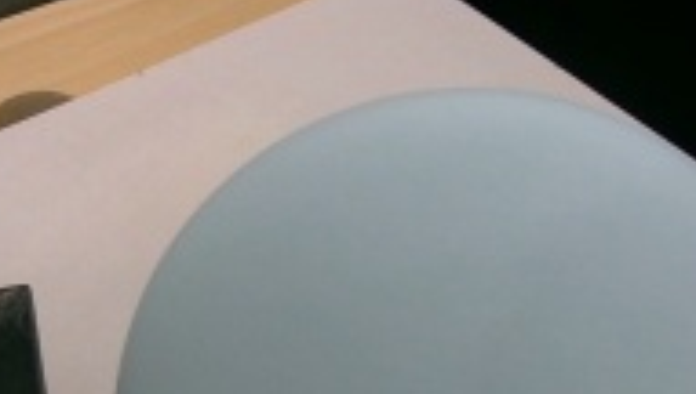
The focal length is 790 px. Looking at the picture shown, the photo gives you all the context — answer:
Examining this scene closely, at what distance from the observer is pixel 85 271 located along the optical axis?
322mm

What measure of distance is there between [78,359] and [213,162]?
0.12 m

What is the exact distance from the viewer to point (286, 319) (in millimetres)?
80

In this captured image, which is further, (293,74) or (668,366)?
(293,74)

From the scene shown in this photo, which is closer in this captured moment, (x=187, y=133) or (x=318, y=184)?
(x=318, y=184)

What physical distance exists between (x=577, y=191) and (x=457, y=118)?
0.01 m

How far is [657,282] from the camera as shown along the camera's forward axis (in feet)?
0.27

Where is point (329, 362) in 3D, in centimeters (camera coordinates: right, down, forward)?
(-0.2, 1.7, 7.9)

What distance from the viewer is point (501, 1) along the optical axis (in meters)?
1.06

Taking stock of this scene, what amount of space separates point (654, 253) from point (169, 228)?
0.29m

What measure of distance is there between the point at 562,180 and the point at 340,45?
1.259 feet

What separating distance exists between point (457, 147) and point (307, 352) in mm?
27

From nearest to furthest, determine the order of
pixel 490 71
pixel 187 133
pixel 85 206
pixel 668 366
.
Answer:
pixel 668 366 < pixel 85 206 < pixel 187 133 < pixel 490 71

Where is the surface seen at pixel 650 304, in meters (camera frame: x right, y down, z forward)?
(0.031, 0.011, 0.080)

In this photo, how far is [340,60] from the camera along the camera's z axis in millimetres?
448

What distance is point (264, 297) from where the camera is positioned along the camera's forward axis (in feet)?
0.27

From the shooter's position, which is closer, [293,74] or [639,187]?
[639,187]

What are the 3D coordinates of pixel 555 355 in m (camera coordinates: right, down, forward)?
(0.021, 0.016, 0.079)

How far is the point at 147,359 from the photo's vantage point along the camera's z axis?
82 millimetres

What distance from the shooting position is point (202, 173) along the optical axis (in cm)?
37.2

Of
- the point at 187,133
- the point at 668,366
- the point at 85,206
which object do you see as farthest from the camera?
the point at 187,133

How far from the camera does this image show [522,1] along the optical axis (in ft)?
3.37

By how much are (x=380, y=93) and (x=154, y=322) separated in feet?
1.18
